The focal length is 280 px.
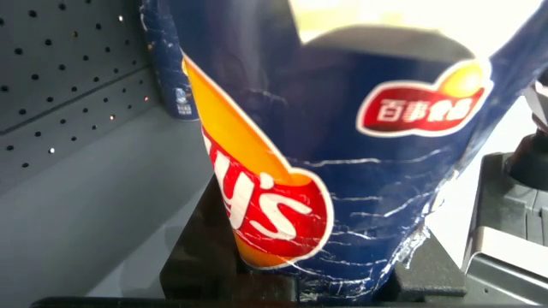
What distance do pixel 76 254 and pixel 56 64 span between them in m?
0.178

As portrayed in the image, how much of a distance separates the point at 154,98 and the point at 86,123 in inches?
3.61

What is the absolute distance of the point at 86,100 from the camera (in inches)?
11.84

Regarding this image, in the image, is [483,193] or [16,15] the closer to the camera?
[16,15]

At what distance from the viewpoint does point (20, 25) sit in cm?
23.2

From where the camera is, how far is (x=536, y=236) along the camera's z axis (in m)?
0.378

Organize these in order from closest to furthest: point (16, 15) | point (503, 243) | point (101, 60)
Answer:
point (16, 15) → point (101, 60) → point (503, 243)

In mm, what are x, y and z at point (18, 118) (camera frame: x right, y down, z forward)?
(-236, -36, 256)

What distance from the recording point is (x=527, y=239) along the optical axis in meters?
0.376

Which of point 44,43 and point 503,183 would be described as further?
point 503,183

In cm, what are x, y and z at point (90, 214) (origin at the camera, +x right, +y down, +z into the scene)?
(-16.8, 5.2, 25.4)

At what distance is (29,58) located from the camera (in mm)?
245

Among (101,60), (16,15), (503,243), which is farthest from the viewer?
(503,243)

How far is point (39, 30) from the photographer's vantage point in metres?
0.243

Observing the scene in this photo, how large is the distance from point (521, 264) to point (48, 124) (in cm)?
56.6

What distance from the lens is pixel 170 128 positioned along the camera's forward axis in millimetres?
352

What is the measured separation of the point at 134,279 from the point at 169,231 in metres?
0.047

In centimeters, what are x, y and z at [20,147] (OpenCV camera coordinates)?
(-24.0, -1.0, 26.2)

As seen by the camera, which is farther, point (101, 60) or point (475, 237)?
point (475, 237)

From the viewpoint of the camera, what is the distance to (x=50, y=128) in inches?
11.04

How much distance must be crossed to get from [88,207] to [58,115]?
10.4 centimetres

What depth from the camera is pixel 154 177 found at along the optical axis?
294 mm

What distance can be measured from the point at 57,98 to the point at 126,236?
0.517 feet
